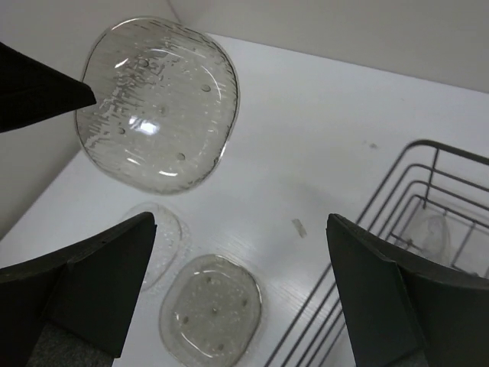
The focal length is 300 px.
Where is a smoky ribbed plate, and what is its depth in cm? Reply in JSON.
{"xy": [155, 131], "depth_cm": 25.5}
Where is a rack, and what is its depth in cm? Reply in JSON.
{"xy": [426, 183], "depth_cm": 37.2}
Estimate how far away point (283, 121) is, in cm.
53.1
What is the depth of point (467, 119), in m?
0.421
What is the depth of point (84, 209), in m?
0.599
